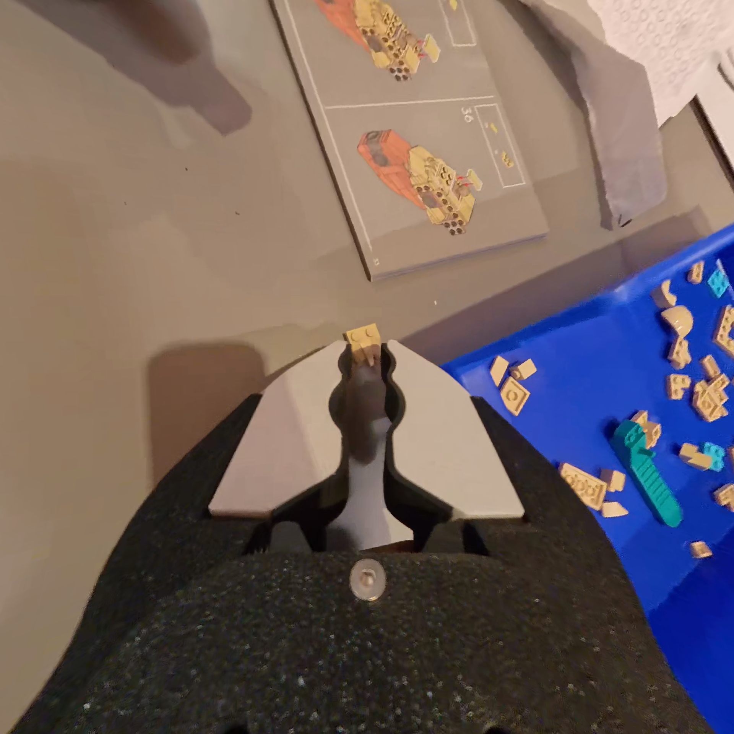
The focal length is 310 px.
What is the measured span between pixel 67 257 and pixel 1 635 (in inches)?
5.66

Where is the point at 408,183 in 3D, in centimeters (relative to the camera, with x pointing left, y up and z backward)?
(-2.4, 10.4, -17.4)

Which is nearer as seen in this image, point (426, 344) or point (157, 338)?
point (157, 338)

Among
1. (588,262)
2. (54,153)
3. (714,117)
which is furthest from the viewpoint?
(714,117)

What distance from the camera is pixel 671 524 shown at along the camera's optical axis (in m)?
0.189

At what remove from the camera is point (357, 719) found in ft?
0.122

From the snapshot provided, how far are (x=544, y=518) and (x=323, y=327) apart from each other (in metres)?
0.120

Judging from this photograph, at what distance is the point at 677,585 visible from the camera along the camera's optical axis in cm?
19.1

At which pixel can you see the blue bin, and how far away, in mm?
(556, 357), 187 mm

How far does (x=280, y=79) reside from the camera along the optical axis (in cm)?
16.4

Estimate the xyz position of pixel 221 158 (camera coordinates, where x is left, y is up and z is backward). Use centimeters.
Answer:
(7.2, 10.3, -15.2)

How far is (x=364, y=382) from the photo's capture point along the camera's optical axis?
15.7cm

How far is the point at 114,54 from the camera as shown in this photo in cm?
14.4

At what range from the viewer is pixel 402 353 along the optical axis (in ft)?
0.380

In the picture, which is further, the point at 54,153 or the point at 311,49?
the point at 311,49

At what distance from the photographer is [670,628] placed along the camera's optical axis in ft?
0.572

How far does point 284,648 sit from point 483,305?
0.177m

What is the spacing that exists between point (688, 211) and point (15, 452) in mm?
434
